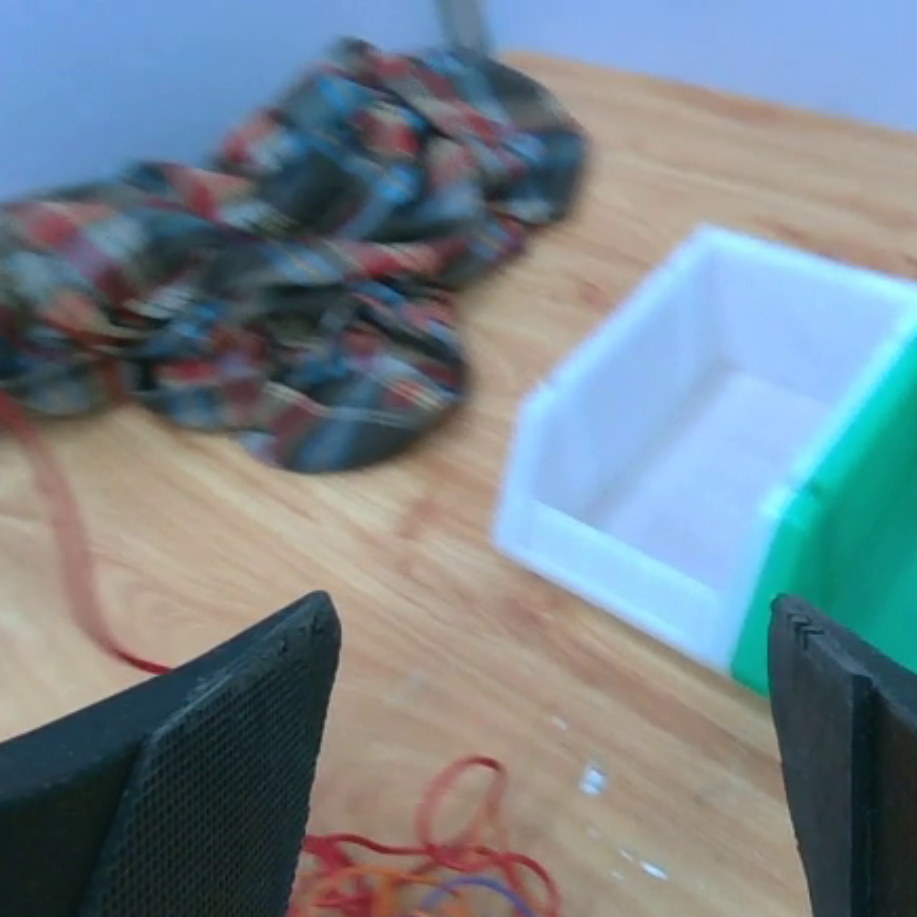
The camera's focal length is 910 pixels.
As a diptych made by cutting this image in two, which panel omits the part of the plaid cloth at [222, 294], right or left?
right
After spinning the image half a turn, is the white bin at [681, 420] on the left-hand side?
yes
